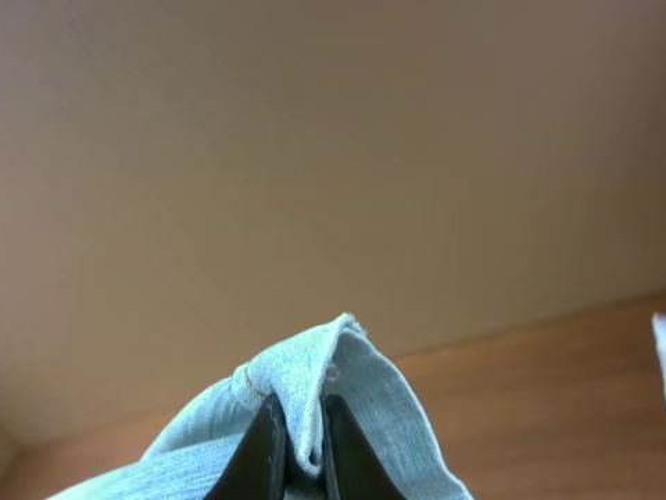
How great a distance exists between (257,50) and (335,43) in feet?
0.32

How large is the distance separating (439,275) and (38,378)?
0.82 metres

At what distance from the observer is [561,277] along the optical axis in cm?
72.6

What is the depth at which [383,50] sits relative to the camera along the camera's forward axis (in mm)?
549

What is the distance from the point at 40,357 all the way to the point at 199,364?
317 millimetres

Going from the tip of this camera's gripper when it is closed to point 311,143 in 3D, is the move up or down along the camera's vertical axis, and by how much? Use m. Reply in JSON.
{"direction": "up", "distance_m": 0.180}

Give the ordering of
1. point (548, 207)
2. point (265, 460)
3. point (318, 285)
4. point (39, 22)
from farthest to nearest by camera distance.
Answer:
point (318, 285)
point (548, 207)
point (39, 22)
point (265, 460)

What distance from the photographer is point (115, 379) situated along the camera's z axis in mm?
880

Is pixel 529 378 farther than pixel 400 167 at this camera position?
Yes

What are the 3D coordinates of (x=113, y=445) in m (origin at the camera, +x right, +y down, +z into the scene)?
(-0.465, 0.412, 0.925)

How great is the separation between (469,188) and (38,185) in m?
0.64

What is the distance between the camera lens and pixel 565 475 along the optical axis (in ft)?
1.86

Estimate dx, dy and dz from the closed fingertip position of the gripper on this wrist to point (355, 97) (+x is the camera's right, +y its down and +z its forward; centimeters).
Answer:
(3.3, -23.0, 48.6)

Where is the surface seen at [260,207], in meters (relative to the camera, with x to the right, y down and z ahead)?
(-0.109, -0.063, 0.668)

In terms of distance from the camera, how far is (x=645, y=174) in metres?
0.63

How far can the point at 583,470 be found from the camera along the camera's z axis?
56.5 cm

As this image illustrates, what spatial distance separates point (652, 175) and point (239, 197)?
1.898 ft

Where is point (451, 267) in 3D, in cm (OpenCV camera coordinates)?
(18.6, 2.7, 71.9)

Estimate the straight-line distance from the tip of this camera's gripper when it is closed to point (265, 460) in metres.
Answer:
0.03

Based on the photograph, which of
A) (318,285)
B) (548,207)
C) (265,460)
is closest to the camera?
(265,460)

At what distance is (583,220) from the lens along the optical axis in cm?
67.2

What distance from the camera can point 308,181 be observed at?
644 mm

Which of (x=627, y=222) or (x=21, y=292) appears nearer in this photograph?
(x=627, y=222)

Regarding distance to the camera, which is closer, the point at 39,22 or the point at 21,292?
the point at 39,22

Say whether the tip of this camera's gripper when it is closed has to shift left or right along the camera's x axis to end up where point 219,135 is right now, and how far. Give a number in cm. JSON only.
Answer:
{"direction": "left", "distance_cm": 15.1}

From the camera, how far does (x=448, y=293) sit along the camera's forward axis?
0.75 m

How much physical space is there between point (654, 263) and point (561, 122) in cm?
29.4
